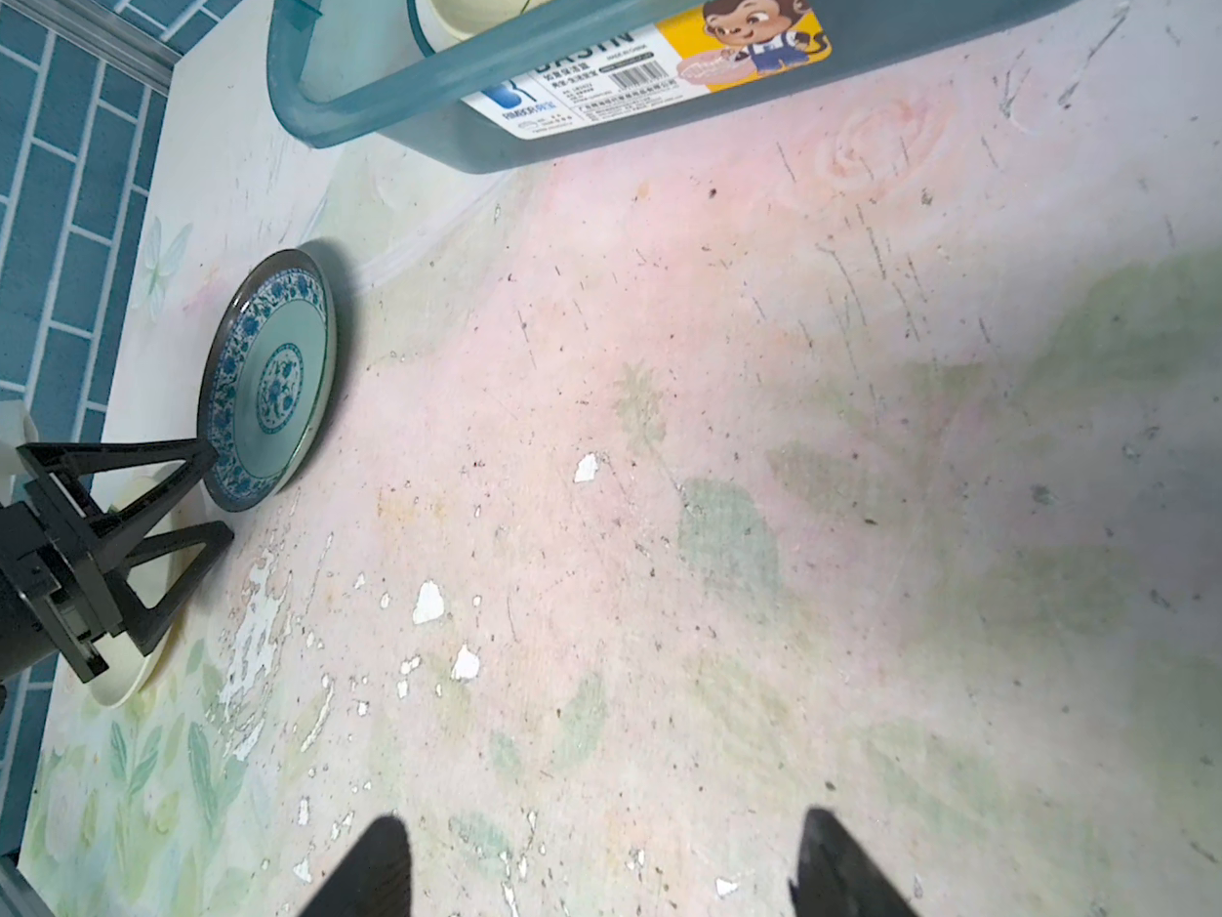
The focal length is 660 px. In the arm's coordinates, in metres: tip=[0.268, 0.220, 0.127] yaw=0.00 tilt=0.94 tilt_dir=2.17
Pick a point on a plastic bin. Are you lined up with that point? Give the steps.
Plastic bin: at (651, 9)
Spot straight below the gripper: (843, 754)
Offset right in the image ≈ -0.004 m
Offset up in the image ≈ 0.171 m
Image right, in the arm's axes = (cos(yaw), sin(yaw)) = (cos(0.00), sin(0.00)) = (1.000, 0.000)
Image up, in the arm's axes = (-sin(yaw), cos(yaw)) = (0.000, 1.000)
Move = offset right × image right + offset up × image up = -0.004 × (1.000, 0.000) + 0.171 × (0.000, 1.000) = (-0.004, 0.171) m
New position = tip + move = (0.268, 0.220) + (-0.004, 0.171) = (0.264, 0.391) m
Distance to move = √((-0.004)² + 0.171²) = 0.171 m
Lined up (within 0.02 m)? 0.171 ≥ 0.02, so no
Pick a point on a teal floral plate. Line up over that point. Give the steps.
Teal floral plate: at (270, 380)
Spot straight below the gripper: (843, 754)
Offset right in the image ≈ -0.330 m
Offset up in the image ≈ 0.179 m
Image right, in the arm's axes = (cos(yaw), sin(yaw)) = (cos(0.00), sin(0.00)) = (1.000, 0.000)
Image up, in the arm's axes = (-sin(yaw), cos(yaw)) = (0.000, 1.000)
Move = offset right × image right + offset up × image up = -0.330 × (1.000, 0.000) + 0.179 × (0.000, 1.000) = (-0.330, 0.179) m
New position = tip + move = (0.268, 0.220) + (-0.330, 0.179) = (-0.062, 0.399) m
Distance to move = √((-0.330)² + 0.179²) = 0.375 m
Lined up already (within 0.02 m)? 0.375 ≥ 0.02, so no
